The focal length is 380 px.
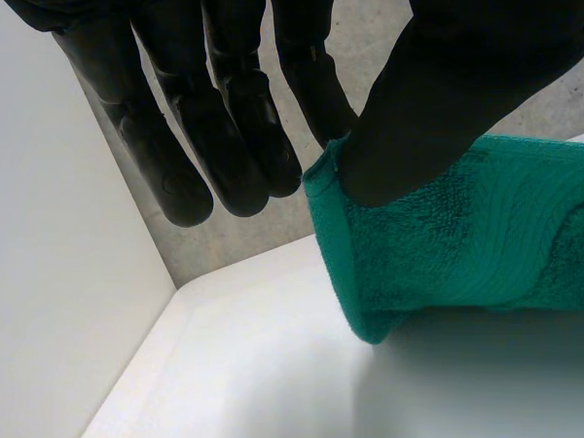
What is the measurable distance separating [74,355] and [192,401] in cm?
14.3

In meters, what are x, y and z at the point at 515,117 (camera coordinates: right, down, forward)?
(0.385, -0.175, 0.657)

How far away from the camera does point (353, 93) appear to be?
0.643m

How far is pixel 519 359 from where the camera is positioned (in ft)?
0.779

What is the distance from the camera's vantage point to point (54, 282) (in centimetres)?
39.8

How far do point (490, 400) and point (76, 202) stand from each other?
49.3 centimetres

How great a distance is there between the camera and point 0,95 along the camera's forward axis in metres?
0.426

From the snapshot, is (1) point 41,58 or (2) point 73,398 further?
(1) point 41,58

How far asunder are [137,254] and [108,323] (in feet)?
0.512

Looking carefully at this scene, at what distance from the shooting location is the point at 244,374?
347mm

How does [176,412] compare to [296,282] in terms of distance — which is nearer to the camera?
[176,412]

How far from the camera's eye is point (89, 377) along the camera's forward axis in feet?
1.281

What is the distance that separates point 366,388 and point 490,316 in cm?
10.8

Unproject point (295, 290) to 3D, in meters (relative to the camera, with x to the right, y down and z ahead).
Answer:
(0.004, 0.090, 0.483)

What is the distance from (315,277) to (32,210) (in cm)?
33.5

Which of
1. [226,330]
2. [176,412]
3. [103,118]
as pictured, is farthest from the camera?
[103,118]

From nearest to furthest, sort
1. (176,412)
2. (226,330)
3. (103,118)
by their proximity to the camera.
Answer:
1. (176,412)
2. (226,330)
3. (103,118)

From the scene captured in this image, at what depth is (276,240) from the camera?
2.280ft

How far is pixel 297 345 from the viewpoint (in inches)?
14.20

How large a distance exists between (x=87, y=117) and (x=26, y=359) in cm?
40.5

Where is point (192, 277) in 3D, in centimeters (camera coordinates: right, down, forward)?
(-18.4, 10.9, 70.4)

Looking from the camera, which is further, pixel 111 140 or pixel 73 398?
pixel 111 140

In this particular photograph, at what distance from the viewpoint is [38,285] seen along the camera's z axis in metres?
0.376
